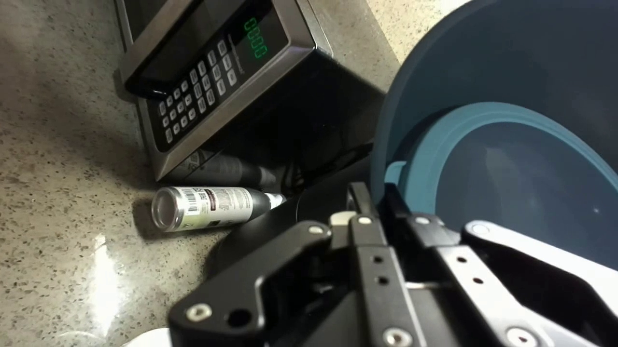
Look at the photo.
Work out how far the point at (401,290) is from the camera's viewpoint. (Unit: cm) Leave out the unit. 8.6
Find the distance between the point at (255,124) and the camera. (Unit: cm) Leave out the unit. 37.9
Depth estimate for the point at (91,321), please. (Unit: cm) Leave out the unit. 32.5
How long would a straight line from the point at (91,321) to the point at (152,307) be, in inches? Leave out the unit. 2.3
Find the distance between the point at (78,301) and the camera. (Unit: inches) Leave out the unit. 12.8
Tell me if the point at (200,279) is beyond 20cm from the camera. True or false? True
